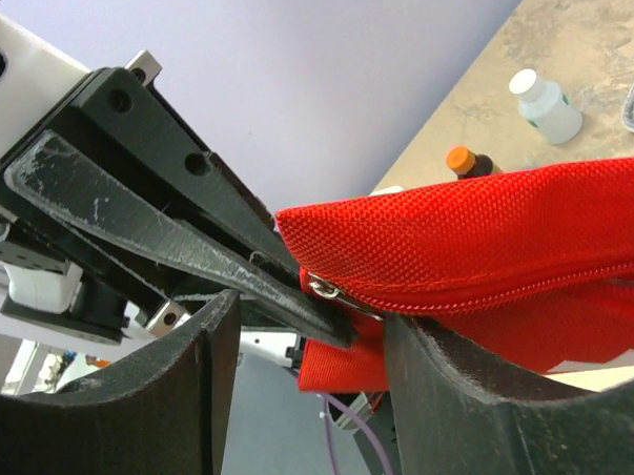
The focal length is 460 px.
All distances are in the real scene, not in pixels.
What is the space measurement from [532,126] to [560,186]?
0.531 metres

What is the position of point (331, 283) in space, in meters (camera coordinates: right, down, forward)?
(0.004, 0.012, 0.123)

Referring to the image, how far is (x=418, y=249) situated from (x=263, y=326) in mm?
91

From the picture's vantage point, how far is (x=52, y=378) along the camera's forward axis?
54.44 inches

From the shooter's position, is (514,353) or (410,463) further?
(514,353)

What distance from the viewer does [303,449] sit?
64.4 cm

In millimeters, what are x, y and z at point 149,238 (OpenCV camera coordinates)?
(-57, 0, 154)

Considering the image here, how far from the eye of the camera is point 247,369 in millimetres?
840

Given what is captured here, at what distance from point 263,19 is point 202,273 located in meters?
0.554

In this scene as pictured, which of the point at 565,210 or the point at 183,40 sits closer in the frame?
the point at 565,210

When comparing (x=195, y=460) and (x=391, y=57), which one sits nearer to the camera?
(x=195, y=460)

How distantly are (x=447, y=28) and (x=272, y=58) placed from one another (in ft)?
0.900

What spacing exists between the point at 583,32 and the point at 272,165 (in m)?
0.454

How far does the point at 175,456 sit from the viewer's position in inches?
2.95

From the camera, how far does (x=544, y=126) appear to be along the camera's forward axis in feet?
1.686

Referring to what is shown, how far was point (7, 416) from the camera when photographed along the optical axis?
1.57 inches

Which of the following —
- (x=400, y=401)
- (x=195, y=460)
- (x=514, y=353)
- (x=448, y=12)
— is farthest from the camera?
(x=448, y=12)

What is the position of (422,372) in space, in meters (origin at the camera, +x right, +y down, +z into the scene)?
(0.021, 0.027, 0.089)

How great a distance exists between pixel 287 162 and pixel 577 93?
0.407 m

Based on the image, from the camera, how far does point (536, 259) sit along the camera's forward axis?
0.361 feet

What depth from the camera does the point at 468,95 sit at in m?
0.689

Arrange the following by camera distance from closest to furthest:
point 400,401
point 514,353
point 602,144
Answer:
1. point 400,401
2. point 514,353
3. point 602,144

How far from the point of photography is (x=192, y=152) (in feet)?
0.539
